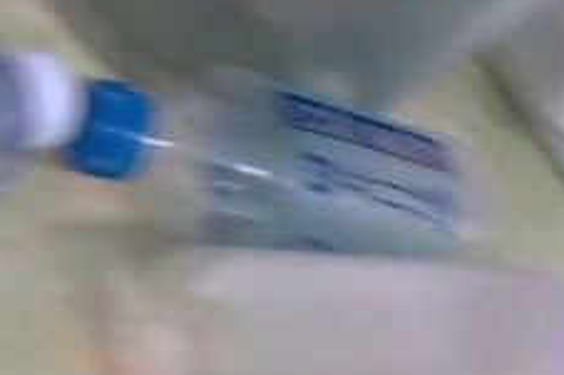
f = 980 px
- If a gradient fades the image to black at its bottom edge, which of the blue cap at (108, 150) or the white cap at (50, 88) would be dimmed more?
- The blue cap
- Scanning the photo from top to bottom, which of the white cap at (50, 88) or the blue cap at (108, 150) would you reach last?
- The blue cap
- If the image is split into two equal columns numbered 0 and 1 from the right, which holds the white cap at (50, 88), column 1 or column 0?
- Column 1
